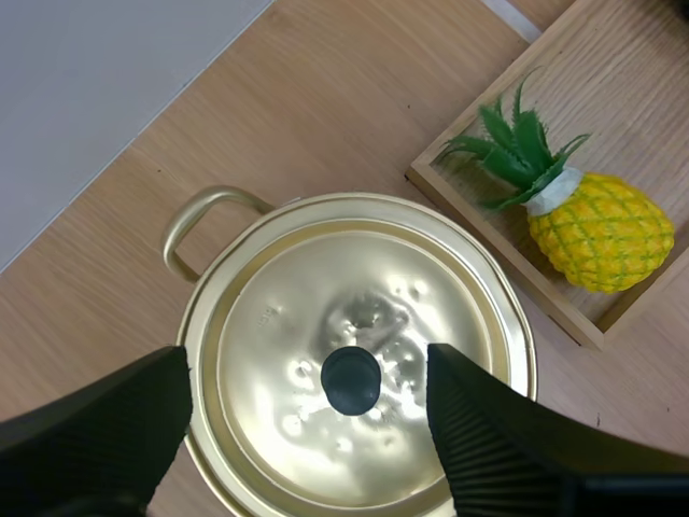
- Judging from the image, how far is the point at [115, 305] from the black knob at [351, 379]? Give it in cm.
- Straight line: 18.7 cm.
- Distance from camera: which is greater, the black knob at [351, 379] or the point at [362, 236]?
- The point at [362, 236] is deeper.
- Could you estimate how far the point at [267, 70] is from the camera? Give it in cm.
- I'd estimate 28.3 cm.
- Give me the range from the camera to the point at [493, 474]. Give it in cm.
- About 7.2 cm from the camera.
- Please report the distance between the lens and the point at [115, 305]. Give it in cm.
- 27.4 cm.
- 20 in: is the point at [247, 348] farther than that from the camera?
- no
